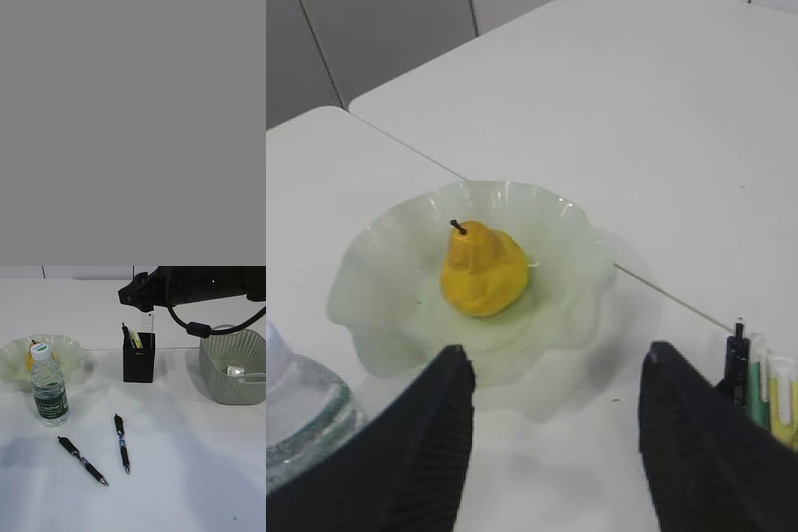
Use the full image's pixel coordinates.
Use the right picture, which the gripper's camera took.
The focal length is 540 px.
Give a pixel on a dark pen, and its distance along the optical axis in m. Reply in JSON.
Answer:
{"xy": [736, 359], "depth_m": 0.278}

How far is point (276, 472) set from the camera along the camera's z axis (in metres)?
0.276

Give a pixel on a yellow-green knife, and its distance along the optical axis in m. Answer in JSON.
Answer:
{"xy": [784, 402], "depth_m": 0.281}

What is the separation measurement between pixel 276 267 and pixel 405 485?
1.714 feet

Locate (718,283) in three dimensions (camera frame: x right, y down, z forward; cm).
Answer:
(16.3, 1.5, 47.0)

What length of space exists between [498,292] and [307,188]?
1.034ft

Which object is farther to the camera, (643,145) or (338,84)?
(338,84)

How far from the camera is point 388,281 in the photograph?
477 millimetres

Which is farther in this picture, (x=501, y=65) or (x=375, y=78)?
(x=375, y=78)

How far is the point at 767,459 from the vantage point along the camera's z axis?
0.243 ft

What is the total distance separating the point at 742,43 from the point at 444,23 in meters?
0.868

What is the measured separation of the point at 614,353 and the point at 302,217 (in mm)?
370

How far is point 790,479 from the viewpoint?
0.069 metres

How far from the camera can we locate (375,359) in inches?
15.87

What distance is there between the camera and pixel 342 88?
1.280m

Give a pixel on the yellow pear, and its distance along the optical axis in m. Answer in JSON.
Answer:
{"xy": [484, 269], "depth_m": 0.425}

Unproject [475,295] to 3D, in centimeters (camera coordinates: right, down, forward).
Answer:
(-4.4, 2.3, 43.3)

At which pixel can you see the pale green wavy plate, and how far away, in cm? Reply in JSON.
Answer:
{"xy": [358, 301], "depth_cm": 44.3}

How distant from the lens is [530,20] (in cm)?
91.8

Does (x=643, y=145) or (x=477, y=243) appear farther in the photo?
(x=643, y=145)

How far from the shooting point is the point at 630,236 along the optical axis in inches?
20.60
